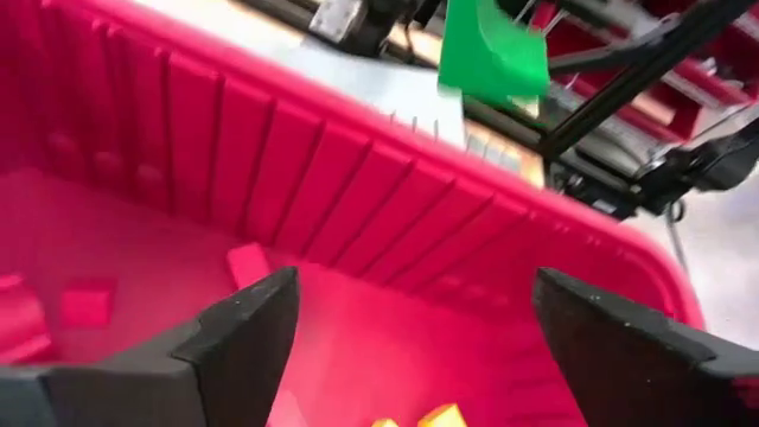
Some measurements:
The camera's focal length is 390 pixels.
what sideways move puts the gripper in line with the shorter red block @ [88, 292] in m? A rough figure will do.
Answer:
0.24 left
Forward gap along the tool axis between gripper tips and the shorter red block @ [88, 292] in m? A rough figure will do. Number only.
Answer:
0.16
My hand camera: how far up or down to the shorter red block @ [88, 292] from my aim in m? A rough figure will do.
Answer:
0.10 down
